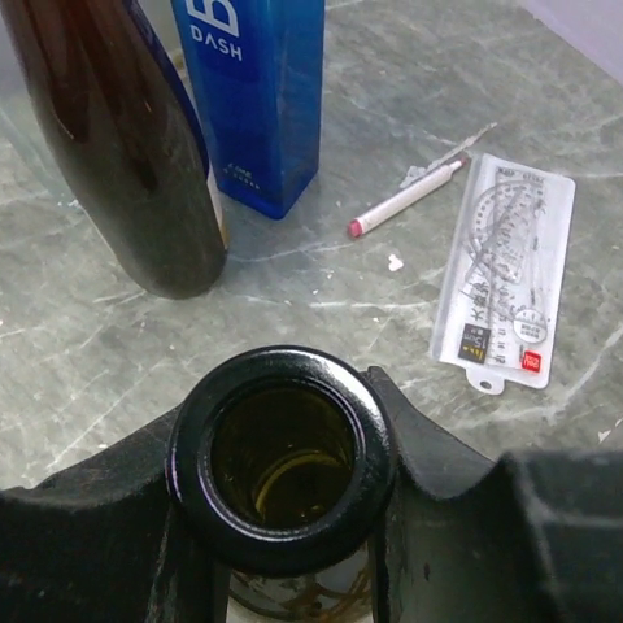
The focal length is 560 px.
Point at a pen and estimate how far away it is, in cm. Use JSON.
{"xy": [410, 197], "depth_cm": 41.9}
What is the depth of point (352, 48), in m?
0.485
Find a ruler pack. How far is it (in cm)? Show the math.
Location: (504, 273)
Edge pixels: (446, 264), (559, 289)
Size in pixels = sqrt((559 - 446)^2 + (289 - 264)^2) = 116 px
Real size ≈ 8.2 cm
Depth = focal length * real size / size in pixels = 560 * 8.2 / 116 = 39.6 cm
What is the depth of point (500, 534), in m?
0.040
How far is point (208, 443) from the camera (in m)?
0.095
